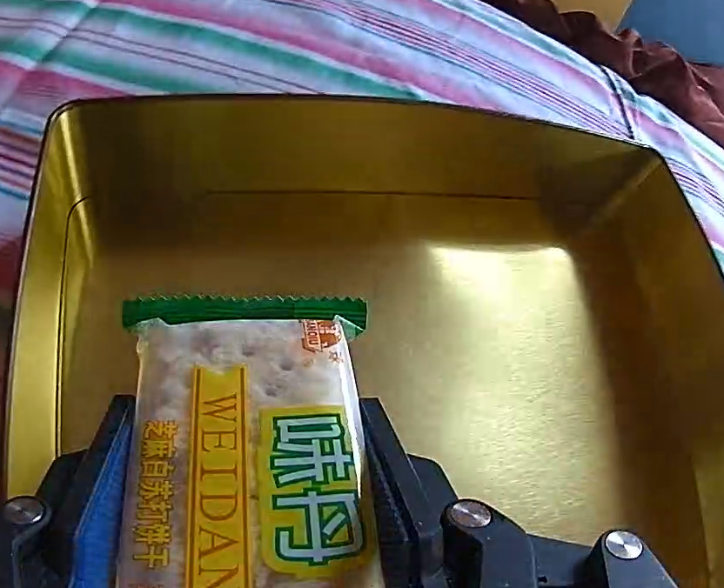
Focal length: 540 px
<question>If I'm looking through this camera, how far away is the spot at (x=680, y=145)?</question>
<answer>The distance between the lens and the spot at (x=680, y=145) is 371 mm.</answer>
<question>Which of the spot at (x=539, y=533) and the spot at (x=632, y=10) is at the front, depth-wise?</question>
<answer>The spot at (x=539, y=533) and the spot at (x=632, y=10) differ in depth, and the closer of them is the spot at (x=539, y=533).</answer>
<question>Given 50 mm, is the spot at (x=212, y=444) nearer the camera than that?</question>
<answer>nope</answer>
